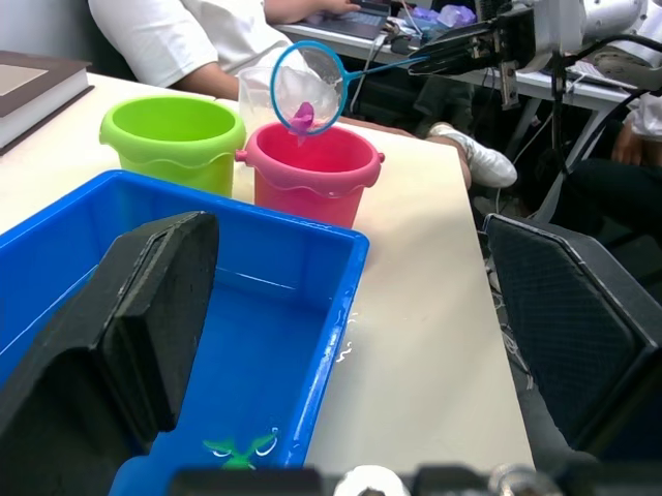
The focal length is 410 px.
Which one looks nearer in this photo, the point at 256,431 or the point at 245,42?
the point at 256,431

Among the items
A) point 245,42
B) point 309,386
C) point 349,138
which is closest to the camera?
point 309,386

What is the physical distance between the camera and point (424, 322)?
331mm

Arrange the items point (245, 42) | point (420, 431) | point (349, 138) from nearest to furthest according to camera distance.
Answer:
point (420, 431), point (349, 138), point (245, 42)

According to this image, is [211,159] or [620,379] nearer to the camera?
[620,379]

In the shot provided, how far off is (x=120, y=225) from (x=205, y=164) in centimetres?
7.9

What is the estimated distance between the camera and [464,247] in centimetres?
43.0

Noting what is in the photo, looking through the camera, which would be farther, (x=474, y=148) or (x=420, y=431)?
(x=474, y=148)

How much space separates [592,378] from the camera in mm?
63

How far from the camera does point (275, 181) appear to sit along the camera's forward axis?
0.31 metres

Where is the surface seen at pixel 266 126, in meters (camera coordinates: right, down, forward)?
(-0.055, -0.103, 0.353)

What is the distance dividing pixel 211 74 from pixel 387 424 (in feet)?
2.53

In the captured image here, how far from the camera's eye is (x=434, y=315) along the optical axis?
340 mm

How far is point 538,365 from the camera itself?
77mm

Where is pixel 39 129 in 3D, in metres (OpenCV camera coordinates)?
(-0.360, -0.144, 0.499)

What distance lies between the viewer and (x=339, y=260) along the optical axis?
273 mm

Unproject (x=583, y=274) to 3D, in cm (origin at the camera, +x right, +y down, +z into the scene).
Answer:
(4.1, 0.5, 6.5)

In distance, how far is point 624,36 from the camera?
0.34 metres

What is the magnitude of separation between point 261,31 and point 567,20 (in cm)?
70.6

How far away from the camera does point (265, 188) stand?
1.074 feet

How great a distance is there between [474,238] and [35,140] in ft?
1.72

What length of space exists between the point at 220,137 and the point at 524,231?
287 millimetres

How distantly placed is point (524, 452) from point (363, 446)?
106mm
